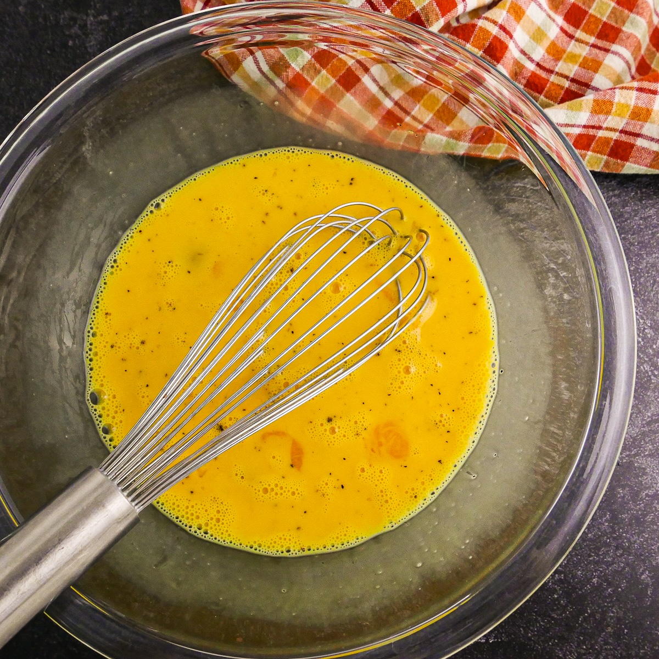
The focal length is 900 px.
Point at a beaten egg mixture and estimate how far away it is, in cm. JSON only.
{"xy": [346, 424], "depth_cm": 37.8}
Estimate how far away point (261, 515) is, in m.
0.38
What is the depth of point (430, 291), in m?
0.38
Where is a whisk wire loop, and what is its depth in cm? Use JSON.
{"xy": [253, 337], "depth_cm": 33.1}
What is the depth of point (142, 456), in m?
0.33
